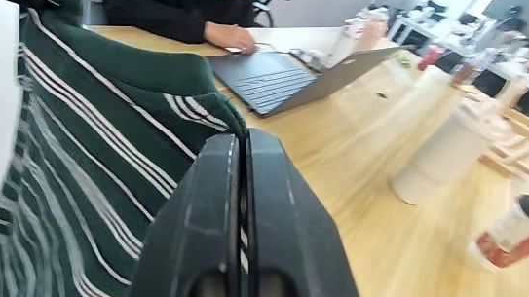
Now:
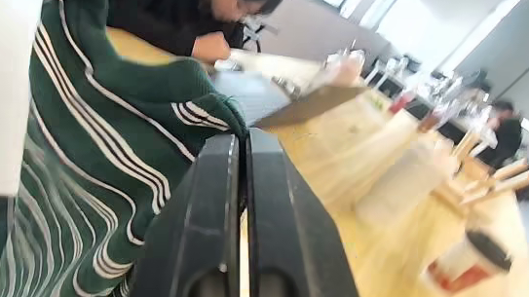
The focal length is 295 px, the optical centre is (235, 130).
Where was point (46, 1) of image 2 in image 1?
moved
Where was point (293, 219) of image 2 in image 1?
on the gripper
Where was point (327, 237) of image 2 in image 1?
on the gripper
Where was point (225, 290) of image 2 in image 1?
on the gripper
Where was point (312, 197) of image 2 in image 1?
on the gripper
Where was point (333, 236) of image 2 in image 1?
on the gripper
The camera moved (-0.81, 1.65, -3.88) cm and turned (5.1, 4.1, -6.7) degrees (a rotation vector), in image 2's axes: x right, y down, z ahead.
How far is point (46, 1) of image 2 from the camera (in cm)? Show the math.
In image 1: it moved, so can't triangulate
Estimated depth ≈ 16.3 cm
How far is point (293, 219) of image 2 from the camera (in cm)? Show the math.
In image 1: it moves with the camera, so can't triangulate
Estimated depth ≈ 6.2 cm
